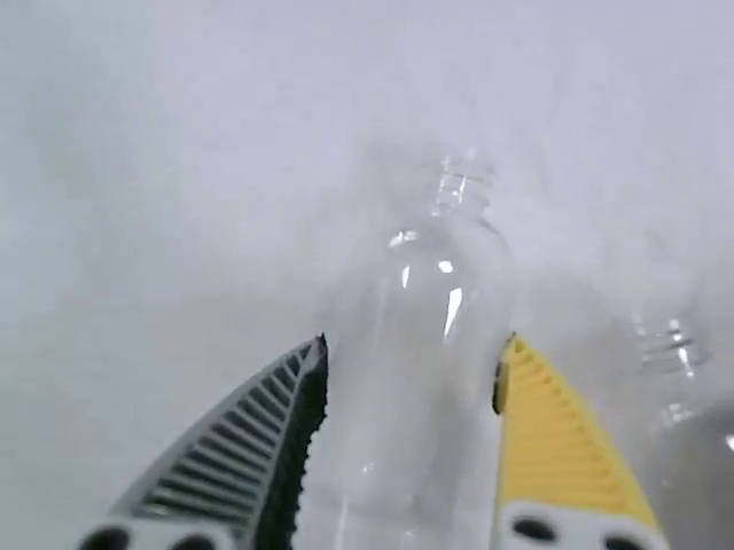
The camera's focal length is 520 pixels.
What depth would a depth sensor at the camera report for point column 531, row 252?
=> approximately 13.0 centimeters
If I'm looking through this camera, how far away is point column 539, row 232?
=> approximately 12.9 centimeters
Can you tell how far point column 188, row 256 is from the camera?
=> approximately 13.8 centimeters
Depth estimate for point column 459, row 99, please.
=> approximately 12.7 centimeters
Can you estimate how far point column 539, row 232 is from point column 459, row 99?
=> approximately 3.8 centimeters
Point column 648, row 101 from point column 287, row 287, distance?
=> approximately 9.9 centimeters
